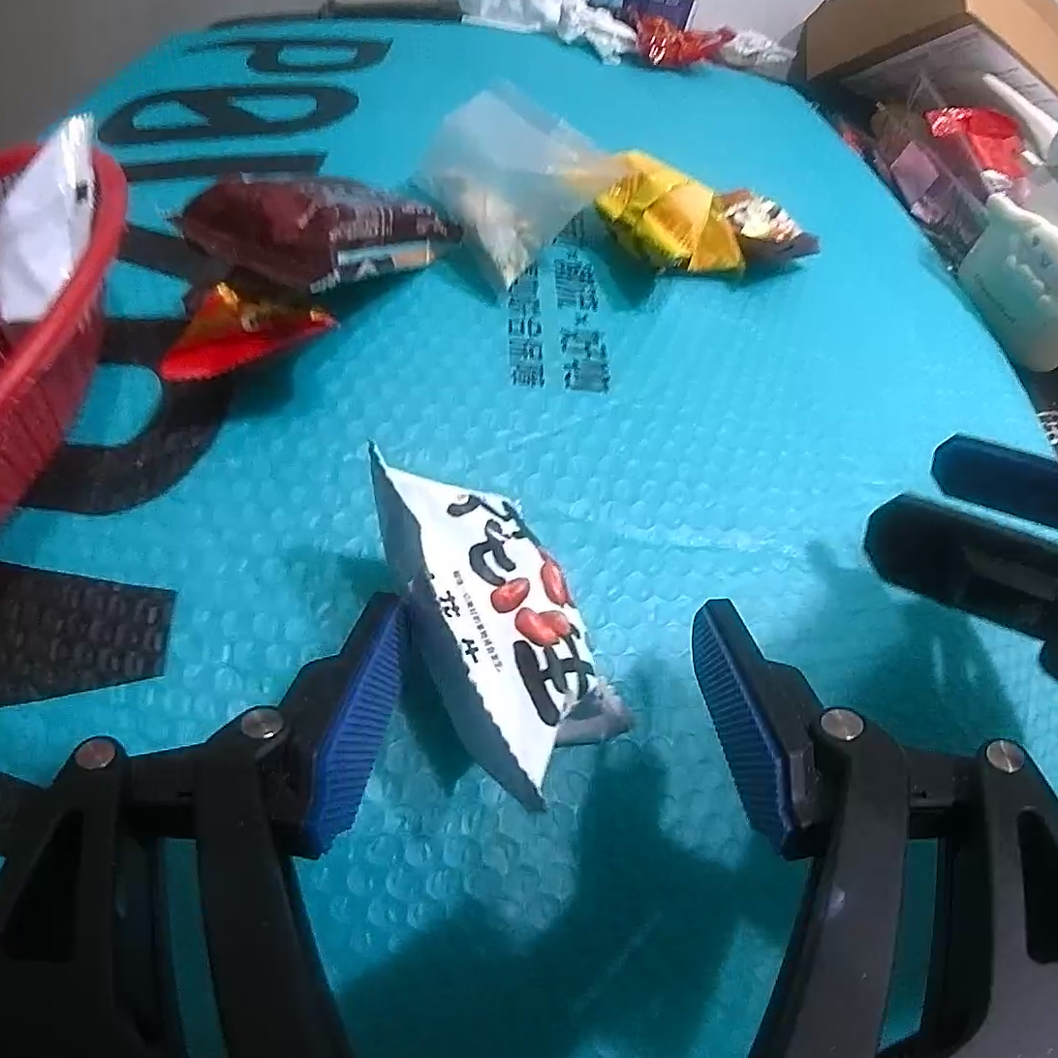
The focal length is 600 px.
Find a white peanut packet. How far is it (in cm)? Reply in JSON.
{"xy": [491, 623], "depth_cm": 10.7}
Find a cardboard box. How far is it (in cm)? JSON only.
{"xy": [947, 22], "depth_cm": 29.7}
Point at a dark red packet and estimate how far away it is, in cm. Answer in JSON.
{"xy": [317, 226], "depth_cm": 14.2}
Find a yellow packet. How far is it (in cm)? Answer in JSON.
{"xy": [675, 216], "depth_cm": 21.3}
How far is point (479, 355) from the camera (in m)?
0.195
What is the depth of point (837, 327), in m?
0.243
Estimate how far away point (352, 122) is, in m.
0.277
